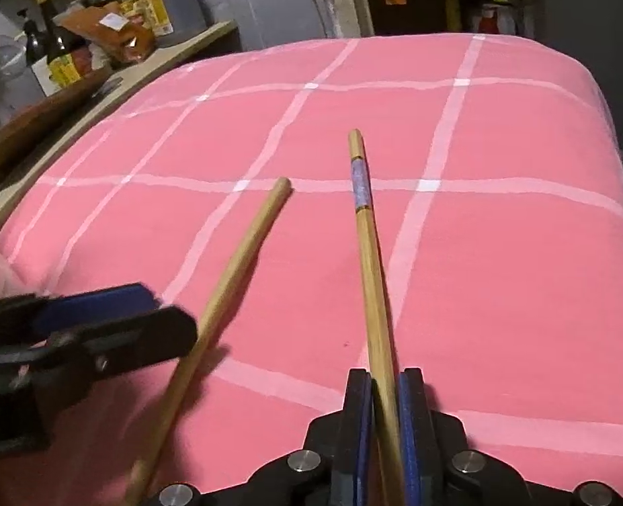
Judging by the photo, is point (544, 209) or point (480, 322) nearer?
point (480, 322)

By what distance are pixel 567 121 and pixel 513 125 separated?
0.03m

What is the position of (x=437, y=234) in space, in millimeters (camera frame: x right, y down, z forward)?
(50, -8, 161)

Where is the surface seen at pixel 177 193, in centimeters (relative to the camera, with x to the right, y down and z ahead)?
(-8.4, -3.7, 24.7)

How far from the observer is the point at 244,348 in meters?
0.15

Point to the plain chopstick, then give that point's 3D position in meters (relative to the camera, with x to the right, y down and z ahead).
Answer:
(222,296), at (-0.038, 0.018, 0.171)

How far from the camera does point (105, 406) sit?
0.16 metres

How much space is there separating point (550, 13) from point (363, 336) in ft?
3.26

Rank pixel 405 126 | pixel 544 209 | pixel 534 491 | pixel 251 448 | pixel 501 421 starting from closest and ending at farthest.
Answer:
pixel 534 491, pixel 501 421, pixel 251 448, pixel 544 209, pixel 405 126

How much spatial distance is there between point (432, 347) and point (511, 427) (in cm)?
3.8

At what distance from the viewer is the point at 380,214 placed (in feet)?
0.59

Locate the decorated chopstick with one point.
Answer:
(365,242)

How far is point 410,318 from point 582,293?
6.4 cm

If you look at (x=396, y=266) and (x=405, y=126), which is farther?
(x=405, y=126)

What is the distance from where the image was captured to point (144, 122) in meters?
0.35

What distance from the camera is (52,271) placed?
9.53 inches

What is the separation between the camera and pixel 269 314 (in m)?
0.16

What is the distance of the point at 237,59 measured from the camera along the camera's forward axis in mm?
388

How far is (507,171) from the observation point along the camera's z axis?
172 millimetres
